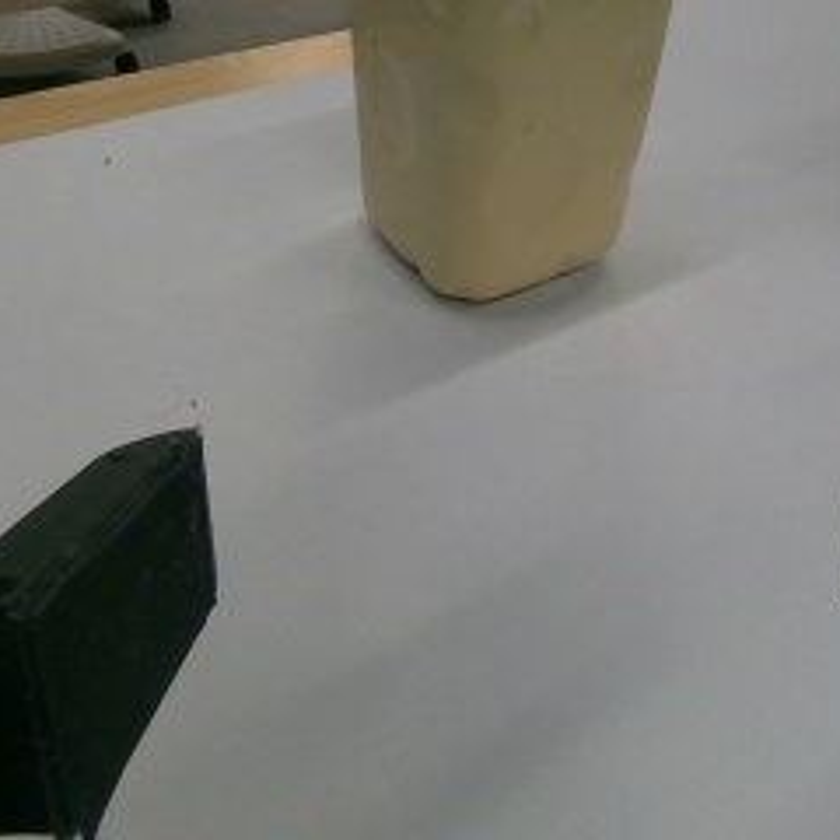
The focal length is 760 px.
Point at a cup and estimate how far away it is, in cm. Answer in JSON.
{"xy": [505, 134], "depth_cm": 22.1}
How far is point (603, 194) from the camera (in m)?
0.26
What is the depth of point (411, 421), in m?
0.24
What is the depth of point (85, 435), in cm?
22.9
